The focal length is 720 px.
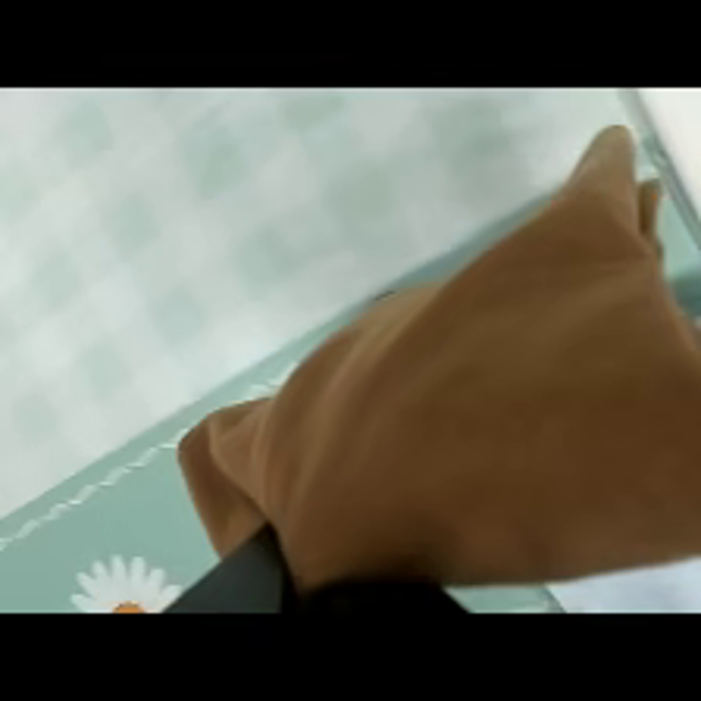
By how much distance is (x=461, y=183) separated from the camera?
479 millimetres

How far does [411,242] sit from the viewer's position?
496 millimetres

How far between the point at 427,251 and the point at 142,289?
8.91 inches

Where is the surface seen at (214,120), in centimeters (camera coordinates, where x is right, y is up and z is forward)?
(-6.6, 19.9, 53.0)

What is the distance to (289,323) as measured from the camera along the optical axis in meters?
0.535

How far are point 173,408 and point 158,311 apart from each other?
78 mm

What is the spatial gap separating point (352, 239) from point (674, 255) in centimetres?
20.6

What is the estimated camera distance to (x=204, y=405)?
56.7cm

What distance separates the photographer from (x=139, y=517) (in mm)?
601

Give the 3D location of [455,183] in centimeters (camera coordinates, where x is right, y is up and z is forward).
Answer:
(10.1, 13.8, 48.0)

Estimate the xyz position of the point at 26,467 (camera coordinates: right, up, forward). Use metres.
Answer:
(-0.244, -0.069, 0.630)

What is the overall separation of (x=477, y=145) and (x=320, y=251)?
127 mm

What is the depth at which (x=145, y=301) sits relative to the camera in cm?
57.0

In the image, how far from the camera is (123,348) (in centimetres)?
58.3

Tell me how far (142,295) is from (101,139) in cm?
12.5

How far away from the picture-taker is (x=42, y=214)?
58.3 centimetres

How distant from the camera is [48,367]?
0.607 meters

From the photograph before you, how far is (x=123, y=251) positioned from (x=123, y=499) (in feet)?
0.671
